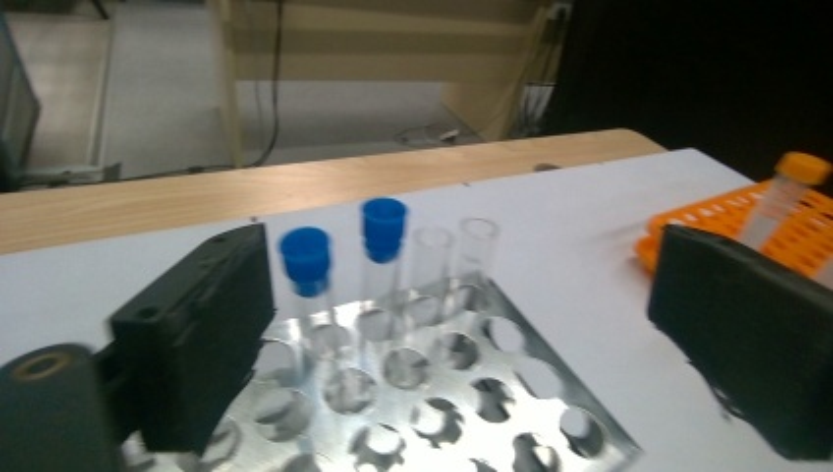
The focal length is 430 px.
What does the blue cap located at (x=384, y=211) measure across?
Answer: About 1.3 centimeters, judging by the image.
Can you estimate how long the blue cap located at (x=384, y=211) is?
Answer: It measures roughly 2.2 centimeters.
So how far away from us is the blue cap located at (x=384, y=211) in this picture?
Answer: That's 14.6 centimeters.
